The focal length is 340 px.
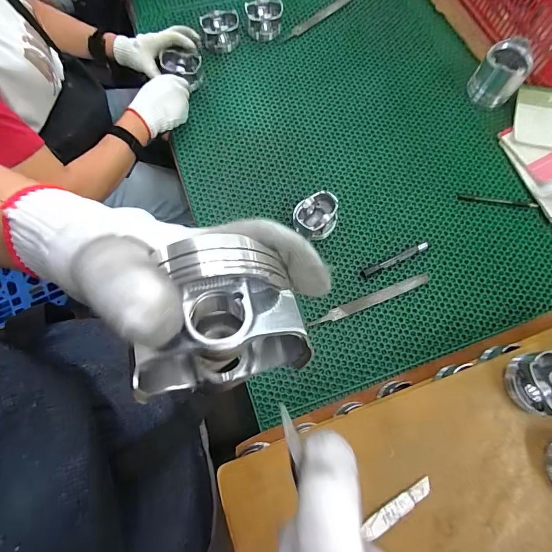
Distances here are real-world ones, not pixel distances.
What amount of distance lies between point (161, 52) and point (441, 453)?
844mm

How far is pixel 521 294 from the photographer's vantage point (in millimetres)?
618

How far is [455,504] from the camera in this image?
0.428 m

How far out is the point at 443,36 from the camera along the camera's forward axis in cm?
78.8

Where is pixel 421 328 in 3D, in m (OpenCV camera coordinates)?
(0.257, 0.092, 0.603)

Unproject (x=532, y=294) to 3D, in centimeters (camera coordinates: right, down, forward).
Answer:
(46.6, 3.4, 61.9)

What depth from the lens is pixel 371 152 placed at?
27.94 inches

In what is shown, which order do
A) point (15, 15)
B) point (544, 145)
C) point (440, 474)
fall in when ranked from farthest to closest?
point (544, 145) > point (15, 15) > point (440, 474)

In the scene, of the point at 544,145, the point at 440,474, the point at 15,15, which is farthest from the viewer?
the point at 544,145

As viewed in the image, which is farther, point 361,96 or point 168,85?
point 361,96

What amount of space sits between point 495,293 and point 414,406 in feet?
0.994

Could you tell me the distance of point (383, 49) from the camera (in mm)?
784

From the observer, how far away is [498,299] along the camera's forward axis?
2.026ft

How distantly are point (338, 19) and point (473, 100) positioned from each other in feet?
1.195

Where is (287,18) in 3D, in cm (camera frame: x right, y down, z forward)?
(2.6, -59.2, 78.2)

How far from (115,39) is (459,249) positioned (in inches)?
31.54

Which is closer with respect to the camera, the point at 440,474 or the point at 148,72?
the point at 440,474

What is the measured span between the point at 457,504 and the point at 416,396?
0.437ft

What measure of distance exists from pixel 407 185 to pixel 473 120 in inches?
8.81

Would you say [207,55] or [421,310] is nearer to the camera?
[421,310]

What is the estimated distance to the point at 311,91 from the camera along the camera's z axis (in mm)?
751

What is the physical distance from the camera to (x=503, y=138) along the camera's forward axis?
70.4cm

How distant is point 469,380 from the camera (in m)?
0.471
